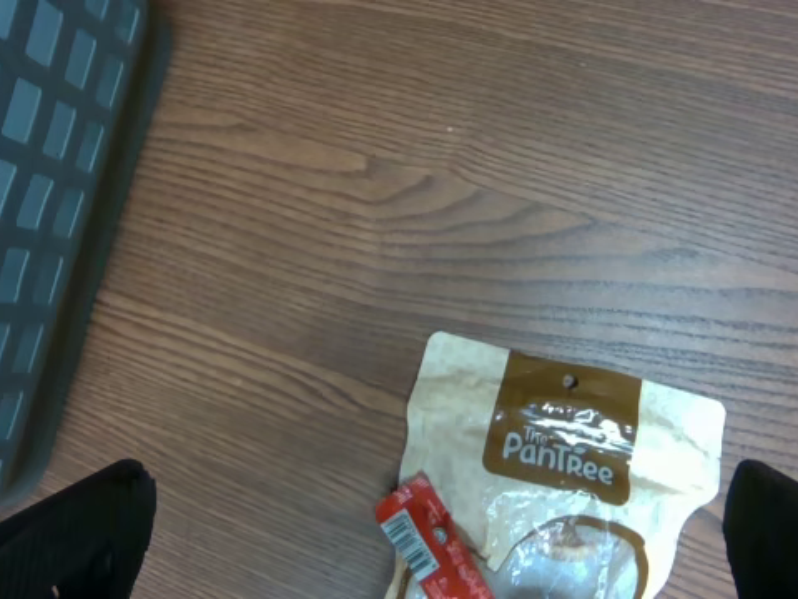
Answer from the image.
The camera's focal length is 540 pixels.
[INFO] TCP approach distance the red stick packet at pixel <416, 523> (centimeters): 12.4
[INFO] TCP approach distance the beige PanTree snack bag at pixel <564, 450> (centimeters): 13.7
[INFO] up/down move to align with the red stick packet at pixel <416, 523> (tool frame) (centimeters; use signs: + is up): -14.8
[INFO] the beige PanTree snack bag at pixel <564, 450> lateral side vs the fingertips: right
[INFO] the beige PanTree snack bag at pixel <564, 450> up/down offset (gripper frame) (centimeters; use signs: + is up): -11.2
